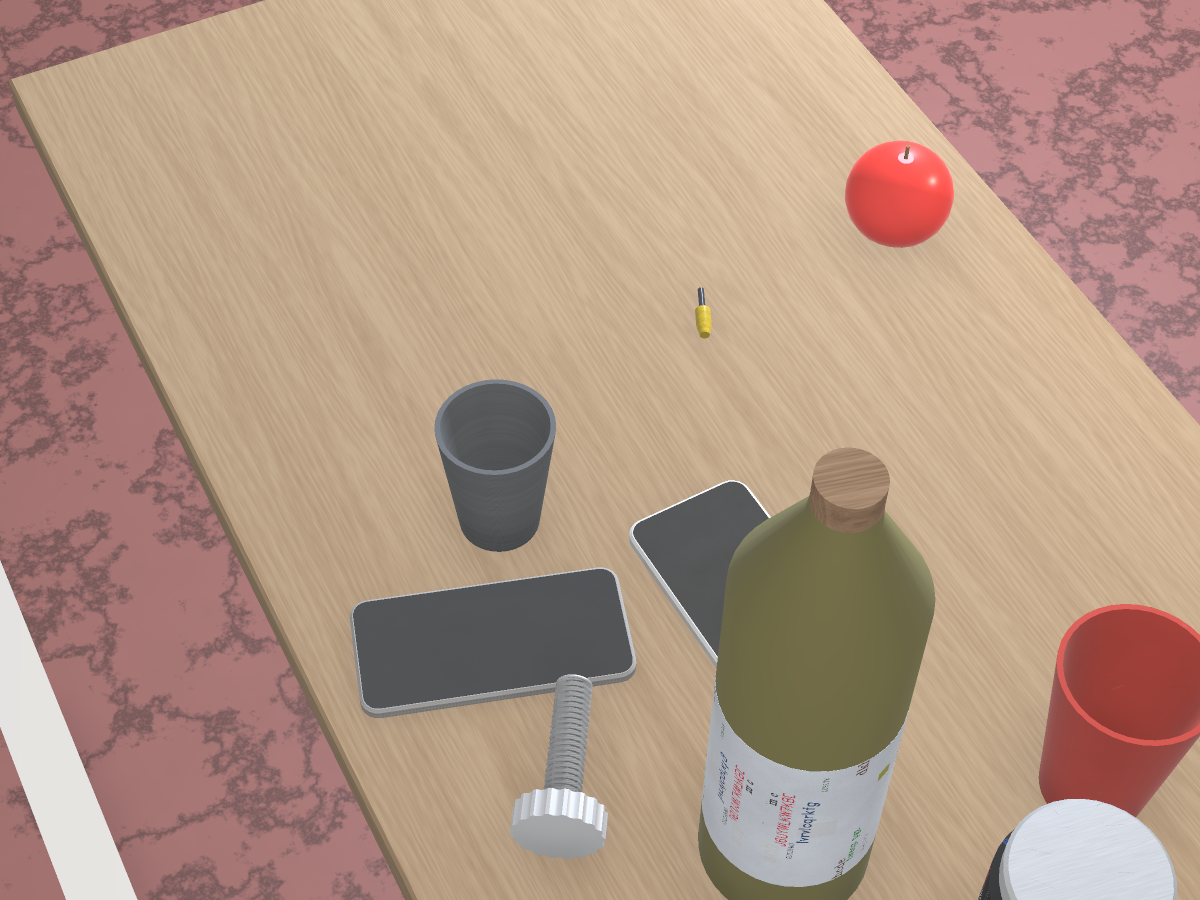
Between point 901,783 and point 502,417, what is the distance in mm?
295

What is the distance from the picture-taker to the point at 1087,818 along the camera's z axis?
2.987 ft

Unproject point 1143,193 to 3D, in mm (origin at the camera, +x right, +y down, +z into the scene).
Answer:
(648, -306, 2393)

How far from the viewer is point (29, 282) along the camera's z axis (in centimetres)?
228.3

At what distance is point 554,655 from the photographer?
1086 millimetres

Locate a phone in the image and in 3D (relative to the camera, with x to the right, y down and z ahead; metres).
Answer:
(489, 641), at (-0.060, 0.104, 1.091)

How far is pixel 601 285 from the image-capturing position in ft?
4.142

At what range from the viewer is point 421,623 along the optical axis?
3.601 ft

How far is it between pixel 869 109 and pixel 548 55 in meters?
0.225

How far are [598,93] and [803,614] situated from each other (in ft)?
2.119

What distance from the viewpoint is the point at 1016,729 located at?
3.514 ft

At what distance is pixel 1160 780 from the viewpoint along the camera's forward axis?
0.988 metres

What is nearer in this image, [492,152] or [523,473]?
[523,473]

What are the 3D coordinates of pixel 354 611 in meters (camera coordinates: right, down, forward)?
(-0.135, 0.089, 1.102)

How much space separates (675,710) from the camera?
1.076 m

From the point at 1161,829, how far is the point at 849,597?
1.085ft

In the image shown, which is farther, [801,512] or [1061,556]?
[1061,556]

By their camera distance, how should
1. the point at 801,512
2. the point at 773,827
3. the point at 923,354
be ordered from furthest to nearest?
the point at 923,354 > the point at 773,827 > the point at 801,512
